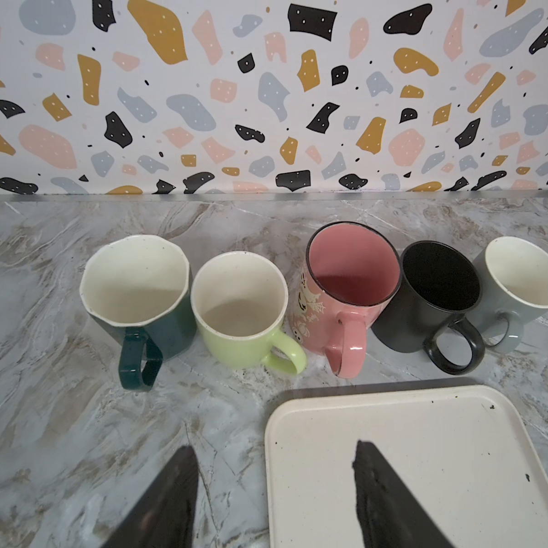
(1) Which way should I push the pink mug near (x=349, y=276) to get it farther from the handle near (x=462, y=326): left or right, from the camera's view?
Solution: Left
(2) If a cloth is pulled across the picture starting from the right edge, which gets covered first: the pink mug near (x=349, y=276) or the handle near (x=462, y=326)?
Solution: The handle
